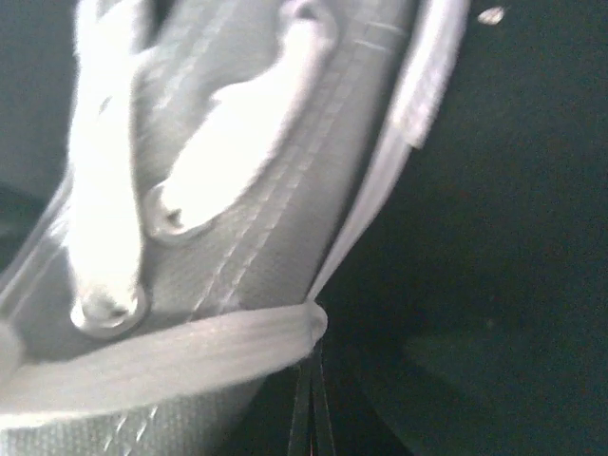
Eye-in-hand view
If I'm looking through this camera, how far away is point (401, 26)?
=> Somewhere near 9.4 cm.
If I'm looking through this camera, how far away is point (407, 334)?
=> Somewhere near 9.7 cm.
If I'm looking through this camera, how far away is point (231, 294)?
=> Somewhere near 9.3 cm.
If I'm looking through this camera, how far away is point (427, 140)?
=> Somewhere near 9.2 cm.
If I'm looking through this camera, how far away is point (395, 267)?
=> Somewhere near 9.7 cm.
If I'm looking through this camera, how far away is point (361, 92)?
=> Somewhere near 9.8 cm.
